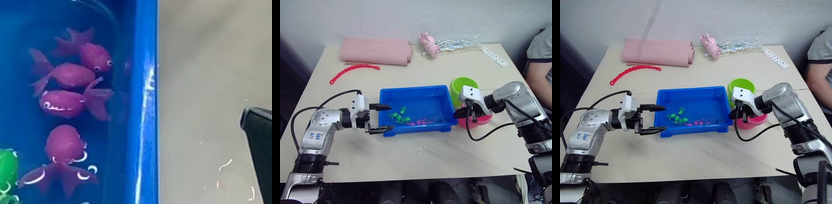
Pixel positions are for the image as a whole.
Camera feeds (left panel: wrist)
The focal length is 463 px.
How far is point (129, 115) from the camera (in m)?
0.177
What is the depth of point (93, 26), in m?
0.292
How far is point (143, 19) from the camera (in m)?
0.207
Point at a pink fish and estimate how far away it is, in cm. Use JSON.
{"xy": [69, 76], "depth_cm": 24.7}
